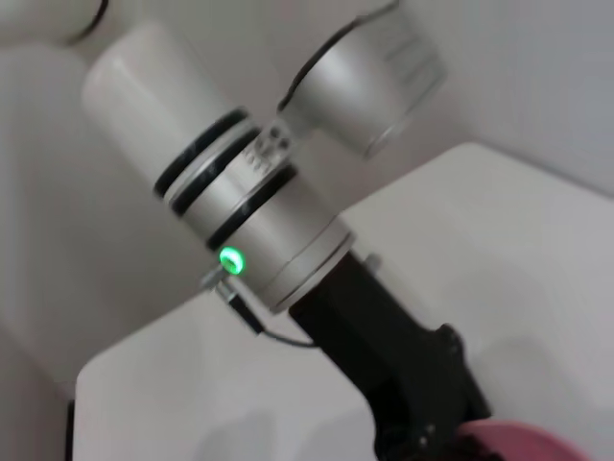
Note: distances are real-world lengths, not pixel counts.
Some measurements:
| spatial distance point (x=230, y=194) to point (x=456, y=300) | 34.8 centimetres |
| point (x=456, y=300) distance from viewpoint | 56.5 centimetres |
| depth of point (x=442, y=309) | 55.9 centimetres |
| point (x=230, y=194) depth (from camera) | 27.8 centimetres |
